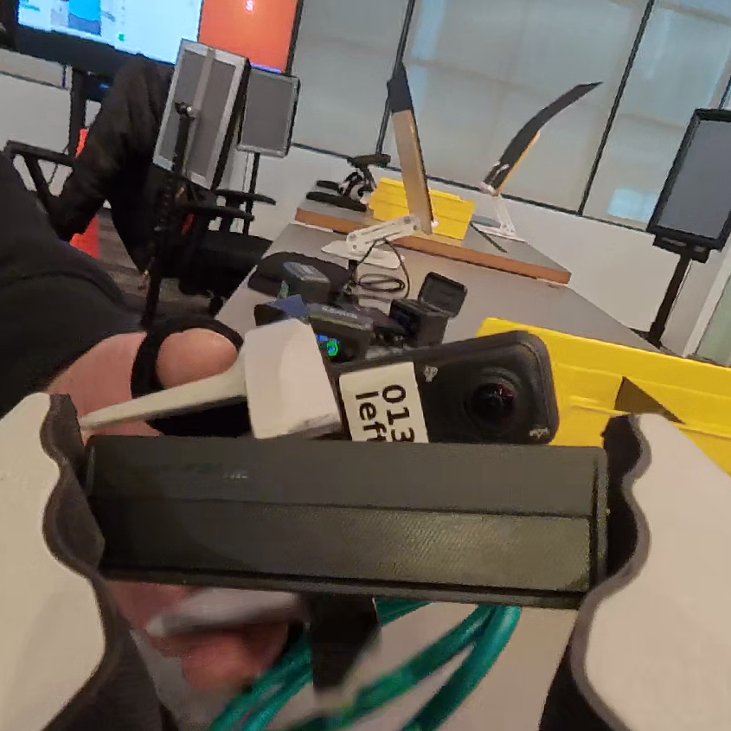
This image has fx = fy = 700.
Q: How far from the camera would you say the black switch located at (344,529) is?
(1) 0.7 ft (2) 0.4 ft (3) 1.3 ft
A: 2
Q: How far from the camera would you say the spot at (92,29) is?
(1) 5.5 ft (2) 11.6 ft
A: 2
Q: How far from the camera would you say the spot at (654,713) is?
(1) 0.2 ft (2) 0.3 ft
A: 1
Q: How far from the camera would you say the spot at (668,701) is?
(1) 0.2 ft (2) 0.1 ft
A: 1
